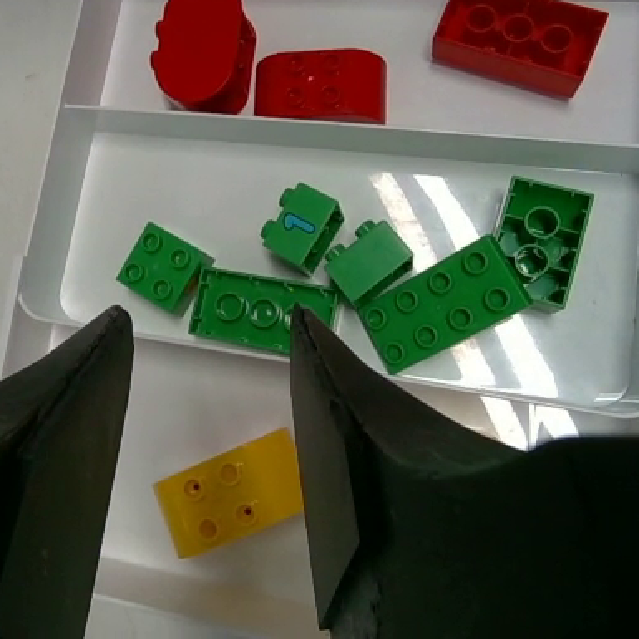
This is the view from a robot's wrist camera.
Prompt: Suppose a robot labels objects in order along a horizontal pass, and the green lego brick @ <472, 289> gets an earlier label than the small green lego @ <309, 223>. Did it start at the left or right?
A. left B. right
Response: B

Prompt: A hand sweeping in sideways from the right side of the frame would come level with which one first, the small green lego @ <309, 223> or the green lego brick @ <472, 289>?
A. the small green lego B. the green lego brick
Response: B

